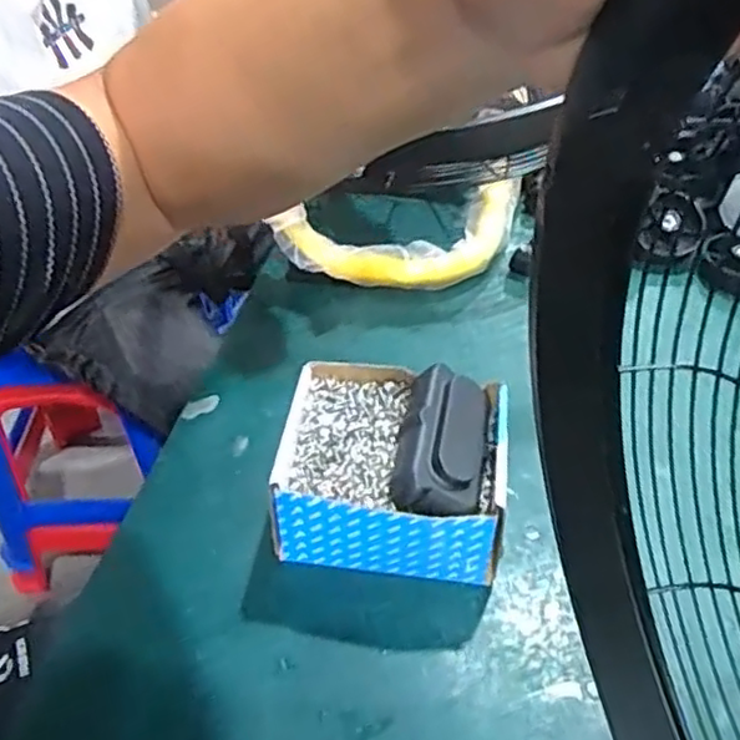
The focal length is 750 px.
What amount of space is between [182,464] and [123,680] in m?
0.15

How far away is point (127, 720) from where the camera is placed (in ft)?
1.29

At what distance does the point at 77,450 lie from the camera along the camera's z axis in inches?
57.53

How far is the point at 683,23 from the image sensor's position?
0.17 metres

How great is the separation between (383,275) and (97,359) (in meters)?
0.39

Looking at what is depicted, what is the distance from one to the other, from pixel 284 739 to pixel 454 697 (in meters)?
0.09

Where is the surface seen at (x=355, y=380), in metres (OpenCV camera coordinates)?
(-0.009, 0.007, 0.491)

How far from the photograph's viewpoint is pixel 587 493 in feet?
1.10

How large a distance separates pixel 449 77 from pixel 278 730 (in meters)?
0.33

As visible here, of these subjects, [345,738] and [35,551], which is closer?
[345,738]

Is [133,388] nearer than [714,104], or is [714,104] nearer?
[714,104]

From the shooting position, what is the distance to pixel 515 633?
1.405ft

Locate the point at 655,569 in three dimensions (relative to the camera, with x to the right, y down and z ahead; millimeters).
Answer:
(128, 89, 336)

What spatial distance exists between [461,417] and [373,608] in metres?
0.12

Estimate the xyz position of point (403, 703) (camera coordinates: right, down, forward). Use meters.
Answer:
(0.018, 0.178, 0.401)

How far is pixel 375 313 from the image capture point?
63.8 cm

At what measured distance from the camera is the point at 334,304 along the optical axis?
64.3 cm

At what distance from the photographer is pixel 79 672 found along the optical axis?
41.1 cm

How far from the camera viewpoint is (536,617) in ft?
1.43

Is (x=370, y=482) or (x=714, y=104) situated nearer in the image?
(x=714, y=104)

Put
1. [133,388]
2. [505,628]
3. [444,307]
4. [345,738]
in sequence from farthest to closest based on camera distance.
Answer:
[133,388] > [444,307] > [505,628] > [345,738]

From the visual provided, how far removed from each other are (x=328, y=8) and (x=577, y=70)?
8.2 cm

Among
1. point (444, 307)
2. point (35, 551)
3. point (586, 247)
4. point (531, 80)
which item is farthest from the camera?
point (35, 551)
